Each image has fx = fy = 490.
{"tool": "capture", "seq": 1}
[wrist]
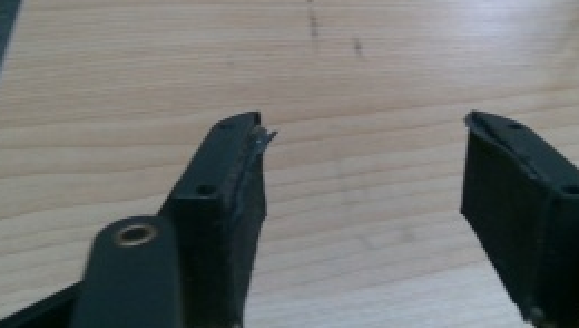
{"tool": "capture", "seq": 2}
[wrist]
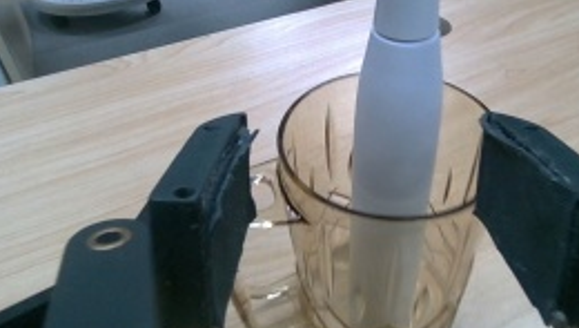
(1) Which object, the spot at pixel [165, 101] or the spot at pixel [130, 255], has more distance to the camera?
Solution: spot at pixel [165, 101]
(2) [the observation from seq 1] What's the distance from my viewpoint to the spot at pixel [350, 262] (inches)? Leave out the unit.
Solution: 7.1
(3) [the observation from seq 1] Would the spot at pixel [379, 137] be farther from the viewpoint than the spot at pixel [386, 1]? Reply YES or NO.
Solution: NO
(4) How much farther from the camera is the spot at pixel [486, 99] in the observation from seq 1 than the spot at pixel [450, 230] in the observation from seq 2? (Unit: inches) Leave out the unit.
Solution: 3.1
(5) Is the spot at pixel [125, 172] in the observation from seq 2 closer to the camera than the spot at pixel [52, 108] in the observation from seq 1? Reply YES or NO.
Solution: NO
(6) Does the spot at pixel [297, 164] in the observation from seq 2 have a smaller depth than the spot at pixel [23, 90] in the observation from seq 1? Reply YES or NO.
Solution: YES
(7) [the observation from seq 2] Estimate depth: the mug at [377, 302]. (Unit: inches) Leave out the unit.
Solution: 6.7
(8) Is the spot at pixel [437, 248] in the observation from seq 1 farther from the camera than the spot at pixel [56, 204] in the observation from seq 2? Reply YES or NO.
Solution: NO
